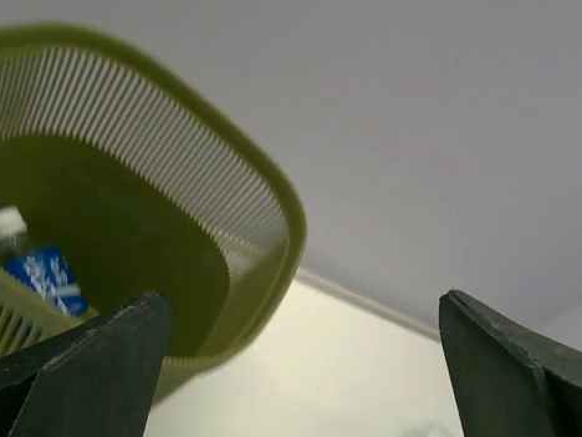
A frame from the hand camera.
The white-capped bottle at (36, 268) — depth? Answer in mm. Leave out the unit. 440
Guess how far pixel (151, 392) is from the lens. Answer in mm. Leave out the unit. 136
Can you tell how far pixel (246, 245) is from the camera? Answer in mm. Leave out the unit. 430
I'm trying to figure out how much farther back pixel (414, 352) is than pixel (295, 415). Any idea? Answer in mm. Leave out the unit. 256
